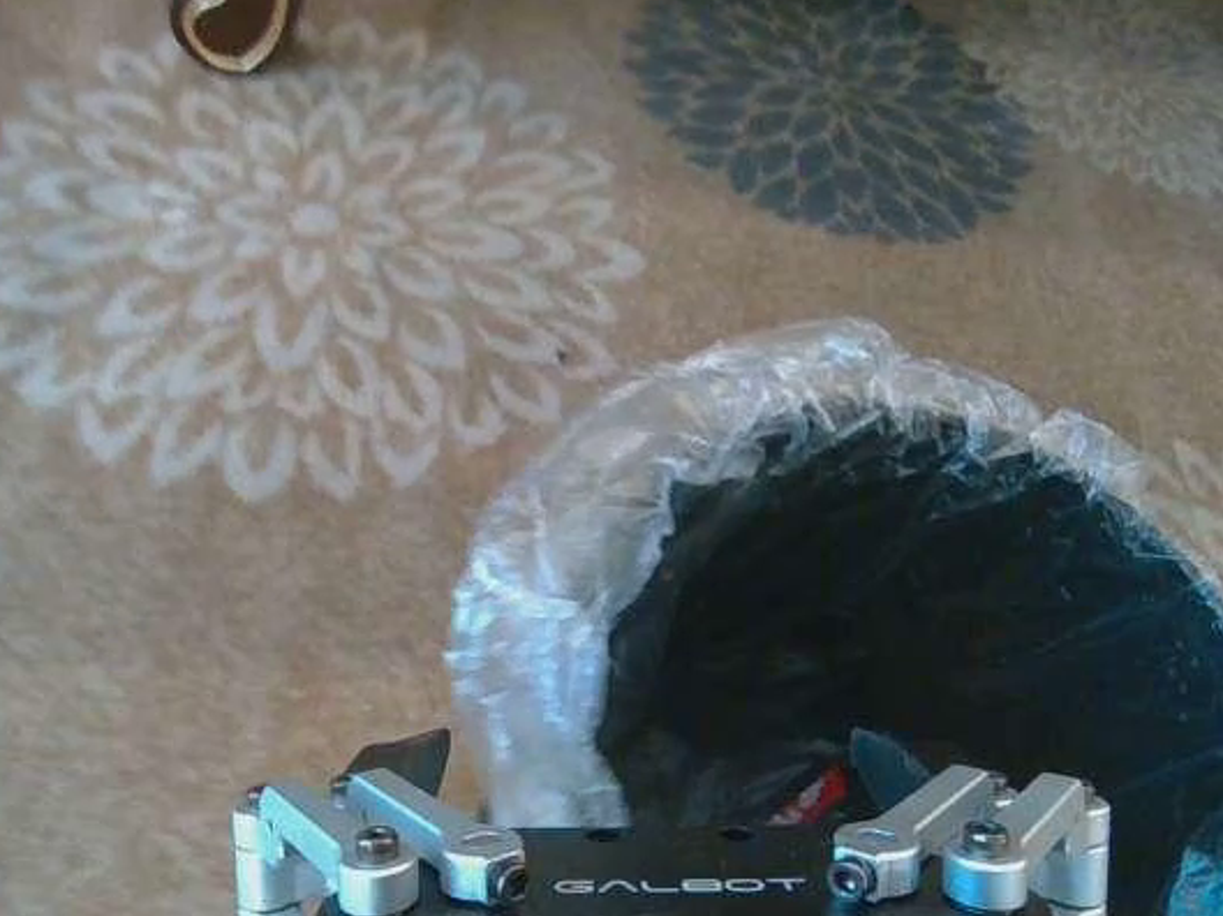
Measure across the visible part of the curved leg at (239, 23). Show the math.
Physical span ≈ 8.6 cm
Edges: (172, 23), (292, 23)
Apparent span = 292 − 172 = 120 px
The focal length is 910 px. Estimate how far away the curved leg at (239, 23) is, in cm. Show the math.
Distance = focal length × physical span ÷ apparent span = 910 × 8.6 ÷ 120 = 65.2 cm
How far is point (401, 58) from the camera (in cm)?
72.0
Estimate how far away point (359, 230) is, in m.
0.628
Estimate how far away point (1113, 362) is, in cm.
70.8
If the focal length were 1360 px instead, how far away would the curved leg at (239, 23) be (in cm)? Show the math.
Distance = focal length × physical span ÷ apparent span = 1360 × 8.6 ÷ 120 = 97.5 cm
